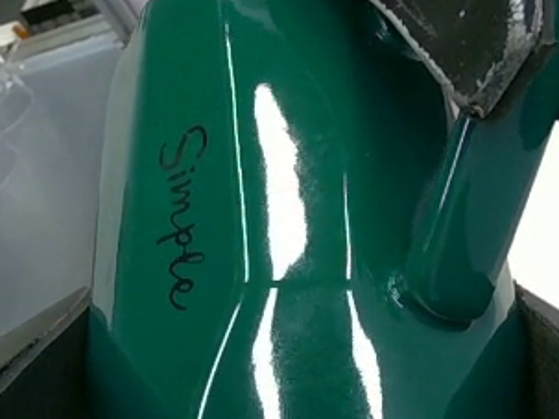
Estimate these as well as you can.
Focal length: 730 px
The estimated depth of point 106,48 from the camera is 90.8 cm.
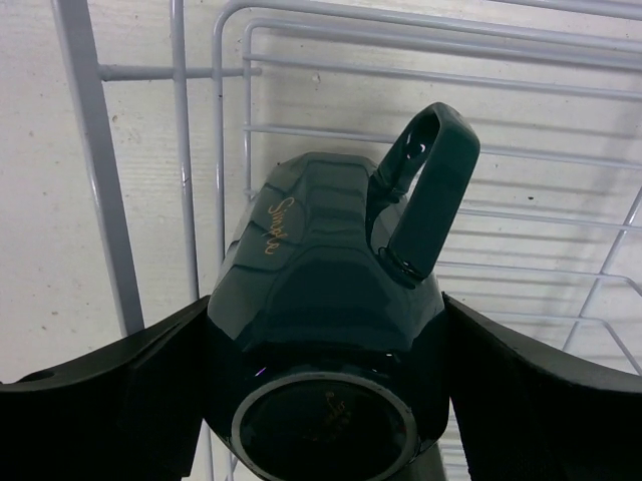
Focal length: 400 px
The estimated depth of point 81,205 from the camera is 21.2 cm.
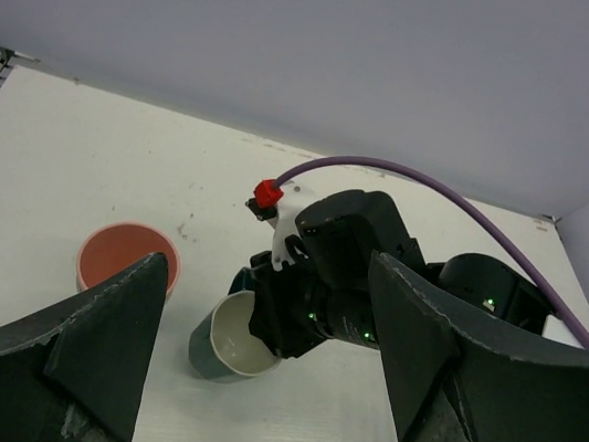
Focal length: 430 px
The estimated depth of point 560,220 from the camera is 102.3 cm.
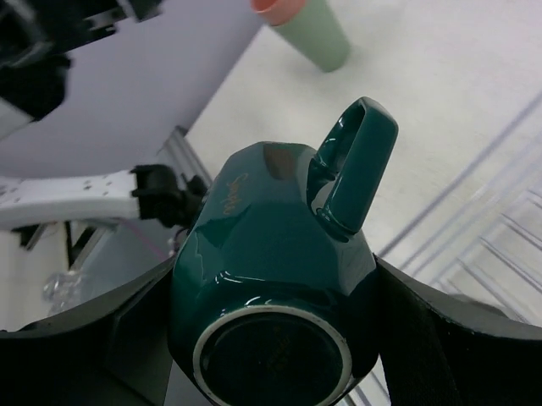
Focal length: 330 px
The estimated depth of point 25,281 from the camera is 273.9 cm.
